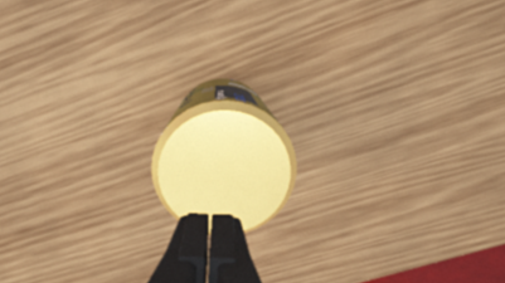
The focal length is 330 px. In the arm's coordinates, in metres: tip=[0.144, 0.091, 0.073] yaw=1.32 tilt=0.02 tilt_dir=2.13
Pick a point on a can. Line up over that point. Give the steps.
Can: at (224, 156)
Spot straight below the gripper: (211, 189)
Gap right in the picture: about 0.006 m
Gap up in the picture: about 0.018 m
Picture right, in the arm's axes = (cos(yaw), sin(yaw)) = (cos(1.32), sin(1.32)) = (0.248, 0.969)
Picture up, in the arm's axes = (-sin(yaw), cos(yaw)) = (-0.969, 0.248)
Move = gap right * picture right + gap up * picture up = 0.006 * (0.248, 0.969) + 0.018 * (-0.969, 0.248) = (-0.016, 0.010) m
New position = tip + move = (0.144, 0.091) + (-0.016, 0.010) = (0.128, 0.101) m
Length of the move = sqrt((-0.016)^2 + 0.010^2) = 0.019 m
Lined up already (within 0.02 m)? 0.019 < 0.02, so yes
